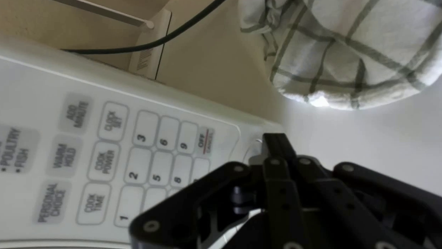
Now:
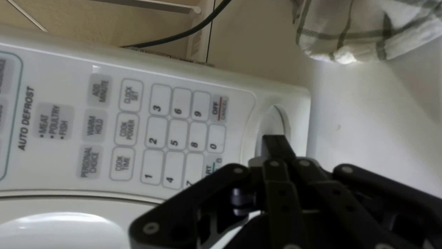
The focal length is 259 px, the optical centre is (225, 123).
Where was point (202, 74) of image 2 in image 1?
[191, 103]
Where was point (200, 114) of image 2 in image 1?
[186, 147]
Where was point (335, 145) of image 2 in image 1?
hidden
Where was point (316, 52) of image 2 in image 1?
[289, 92]
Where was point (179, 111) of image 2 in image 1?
[165, 143]
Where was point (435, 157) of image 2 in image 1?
hidden
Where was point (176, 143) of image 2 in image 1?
[158, 178]
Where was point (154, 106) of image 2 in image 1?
[138, 136]
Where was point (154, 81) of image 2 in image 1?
[142, 107]
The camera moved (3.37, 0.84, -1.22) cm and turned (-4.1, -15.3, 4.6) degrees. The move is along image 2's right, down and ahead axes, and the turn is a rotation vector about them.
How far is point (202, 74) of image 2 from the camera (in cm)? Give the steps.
Same point in image 1: (191, 103)
Lens distortion: small
With the camera's turn undone = (191, 103) rotated by (4.1, 15.3, -4.6) degrees = (258, 84)
Shift in x = 258 - 202 = 56 px
Pixels from centre = 258 - 225 = 33 px
Depth = (focal length * move right - pixels from centre * move ahead) / shift = (259 * 3.37 - 33 * (-1.22)) / 56 = (872.83 - (-40.26)) / 56 = 913.09 / 56 = 16.3 cm
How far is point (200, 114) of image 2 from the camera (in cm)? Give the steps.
Same point in image 1: (186, 147)
Lens distortion: small
With the camera's turn undone = (186, 147) rotated by (4.1, 15.3, -4.6) degrees = (257, 129)
Shift in x = 257 - 200 = 57 px
Pixels from centre = 257 - 225 = 32 px
Depth = (focal length * move right - pixels from centre * move ahead) / shift = (259 * 3.37 - 32 * (-1.22)) / 57 = (872.83 - (-39.04)) / 57 = 911.87 / 57 = 16.0 cm
